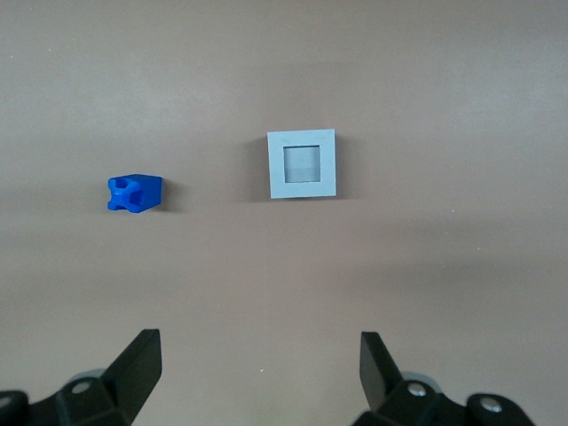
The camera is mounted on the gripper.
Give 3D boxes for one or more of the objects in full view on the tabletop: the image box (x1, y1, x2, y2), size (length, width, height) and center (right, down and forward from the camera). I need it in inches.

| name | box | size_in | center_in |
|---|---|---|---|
| blue plastic block | [107, 174, 162, 213] | [2.0, 1.9, 3.5] | [-8.5, -1.3, 20.1] |

